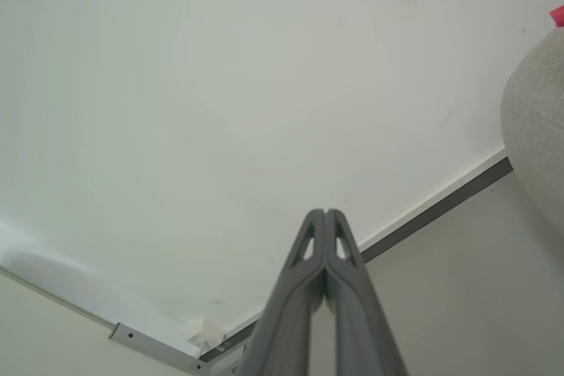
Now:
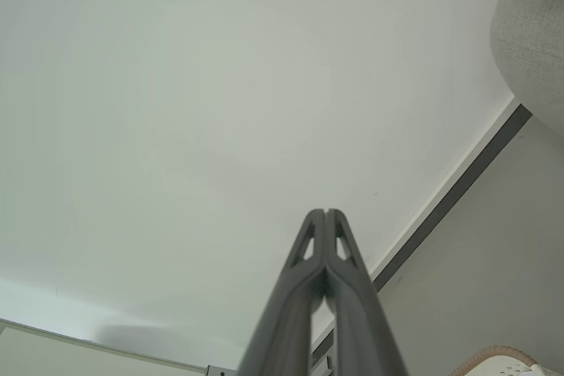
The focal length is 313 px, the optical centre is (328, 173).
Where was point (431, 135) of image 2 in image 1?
[412, 163]
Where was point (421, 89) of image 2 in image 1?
[419, 117]
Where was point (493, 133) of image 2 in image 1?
[468, 179]
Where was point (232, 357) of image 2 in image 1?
[144, 319]
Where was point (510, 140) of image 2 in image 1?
[480, 190]
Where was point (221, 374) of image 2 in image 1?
[129, 335]
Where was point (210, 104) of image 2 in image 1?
[212, 60]
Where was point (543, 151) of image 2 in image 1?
[506, 209]
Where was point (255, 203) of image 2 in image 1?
[223, 174]
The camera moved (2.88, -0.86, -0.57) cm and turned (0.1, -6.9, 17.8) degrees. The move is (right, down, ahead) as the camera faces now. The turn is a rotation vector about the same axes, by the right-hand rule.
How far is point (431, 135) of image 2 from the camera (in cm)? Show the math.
Same point in image 1: (412, 163)
Lens distortion: small
Corrected for the turn = (412, 163) rotated by (-0.1, 6.9, -17.8) degrees = (446, 131)
Shift in x = 446 - 431 = 15 px
Pixels from centre = 446 - 328 = 118 px
Depth = (focal length * move right - pixels from centre * move ahead) / shift = (313 * 2.88 - 118 * (-0.57)) / 15 = (901.44 - (-67.26)) / 15 = 968.7 / 15 = 64.6 cm
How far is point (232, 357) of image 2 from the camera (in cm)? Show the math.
Same point in image 1: (144, 319)
Lens distortion: small
Corrected for the turn = (144, 319) rotated by (-0.1, 6.9, -17.8) degrees = (240, 353)
Shift in x = 240 - 232 = 8 px, too small to triangulate
Depth ≈ 98.6 cm
